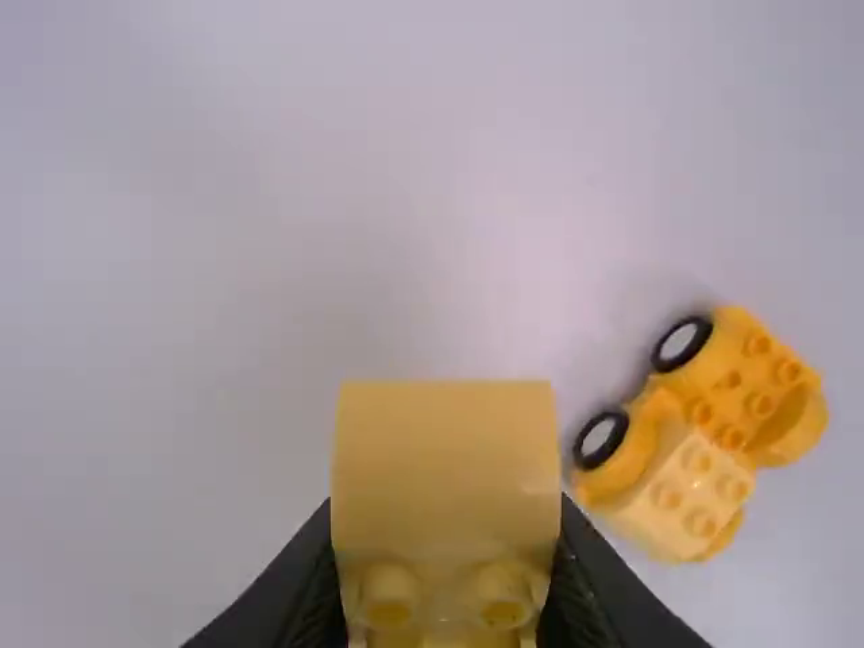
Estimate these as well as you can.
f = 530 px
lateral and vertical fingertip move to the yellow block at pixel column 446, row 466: 0.000 metres left / 0.023 metres up
